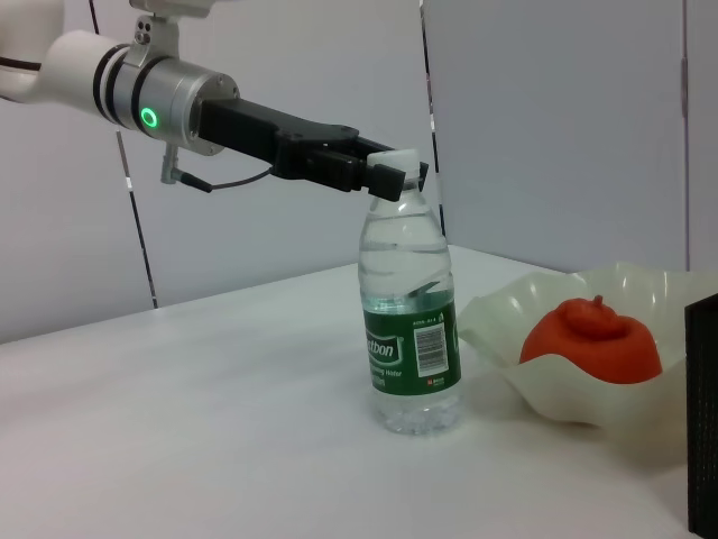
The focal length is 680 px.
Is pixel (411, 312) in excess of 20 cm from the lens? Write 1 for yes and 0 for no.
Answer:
1
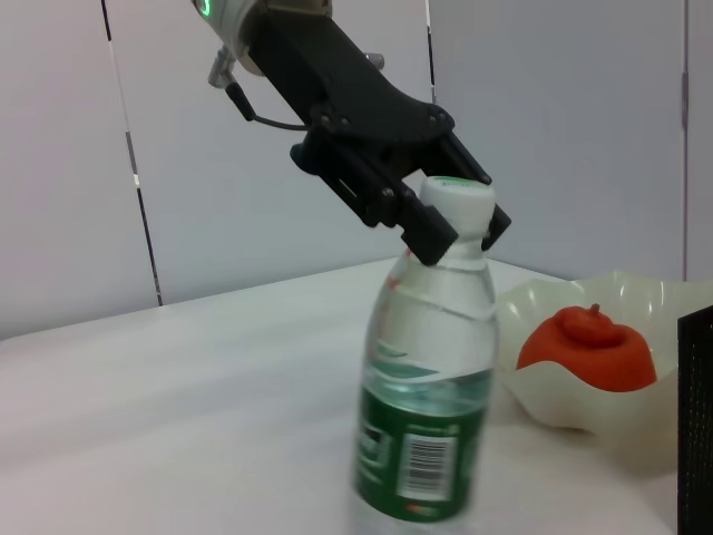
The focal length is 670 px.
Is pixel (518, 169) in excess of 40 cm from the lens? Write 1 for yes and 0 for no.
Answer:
1
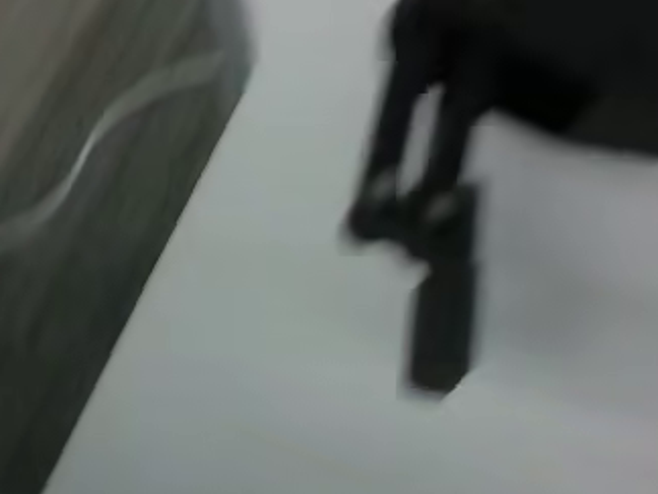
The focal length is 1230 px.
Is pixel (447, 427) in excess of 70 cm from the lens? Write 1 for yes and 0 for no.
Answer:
0
